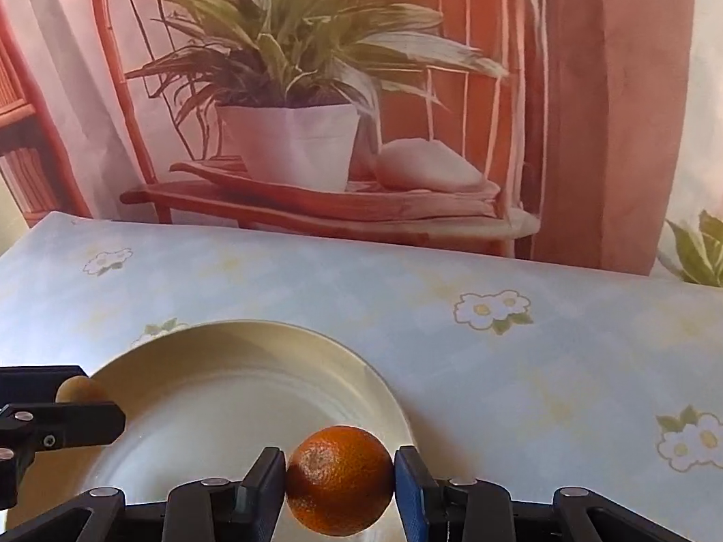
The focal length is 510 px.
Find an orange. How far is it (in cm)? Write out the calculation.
Position in the image: (342, 471)
Endpoints: (340, 426), (340, 536)
Size in pixels = 536 − 426 = 110 px
Real size ≈ 3.0 cm
Distance from the camera = focal length × real size ÷ size in pixels = 510 × 3.0 ÷ 110 = 13.9 cm
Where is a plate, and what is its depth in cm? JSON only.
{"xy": [213, 394], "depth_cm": 26.6}
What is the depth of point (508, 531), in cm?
7.8
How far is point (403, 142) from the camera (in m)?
0.389
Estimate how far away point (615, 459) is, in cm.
20.8
